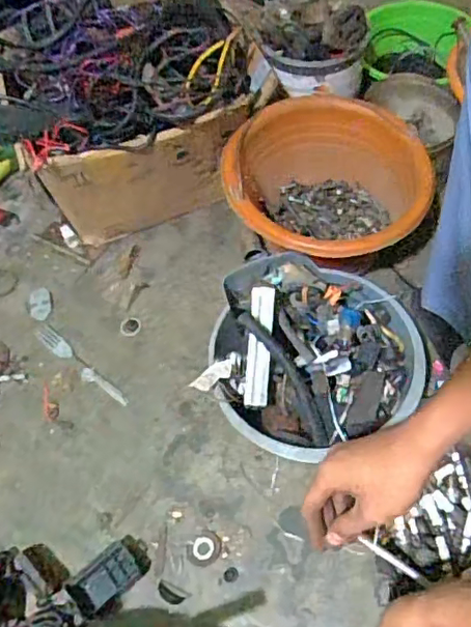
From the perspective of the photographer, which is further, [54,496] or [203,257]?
[203,257]

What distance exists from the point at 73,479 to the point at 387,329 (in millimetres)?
405

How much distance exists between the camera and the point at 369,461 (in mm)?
462

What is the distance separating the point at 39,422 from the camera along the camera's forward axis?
750 millimetres

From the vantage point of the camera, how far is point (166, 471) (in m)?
0.69

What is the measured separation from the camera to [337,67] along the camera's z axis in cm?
81.5

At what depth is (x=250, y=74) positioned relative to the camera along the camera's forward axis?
73.5 cm

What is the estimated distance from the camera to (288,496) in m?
0.67

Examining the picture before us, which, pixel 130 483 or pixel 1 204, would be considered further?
pixel 1 204

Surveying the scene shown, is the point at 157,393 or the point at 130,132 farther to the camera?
the point at 157,393

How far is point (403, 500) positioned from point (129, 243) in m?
0.55

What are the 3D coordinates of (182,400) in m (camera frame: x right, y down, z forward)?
(-0.061, 0.108, 0.746)

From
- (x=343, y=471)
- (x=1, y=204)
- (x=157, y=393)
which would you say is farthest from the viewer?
(x=1, y=204)

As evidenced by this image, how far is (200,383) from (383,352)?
206 mm

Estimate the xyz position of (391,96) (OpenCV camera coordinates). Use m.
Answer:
(0.235, -0.322, 0.831)

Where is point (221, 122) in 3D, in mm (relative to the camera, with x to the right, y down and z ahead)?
(-12, -235, 720)

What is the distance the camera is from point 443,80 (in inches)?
32.89

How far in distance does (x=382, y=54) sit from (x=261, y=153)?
1.231ft

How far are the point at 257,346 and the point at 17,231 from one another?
18.82 inches

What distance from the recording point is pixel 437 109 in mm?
841

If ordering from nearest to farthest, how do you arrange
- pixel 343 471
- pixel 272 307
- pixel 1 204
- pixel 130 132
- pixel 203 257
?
pixel 343 471 → pixel 272 307 → pixel 130 132 → pixel 203 257 → pixel 1 204

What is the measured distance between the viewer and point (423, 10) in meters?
1.00

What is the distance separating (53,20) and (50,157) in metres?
0.16
